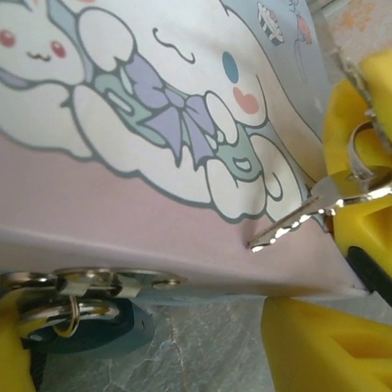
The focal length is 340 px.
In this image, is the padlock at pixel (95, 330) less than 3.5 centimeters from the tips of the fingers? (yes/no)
yes
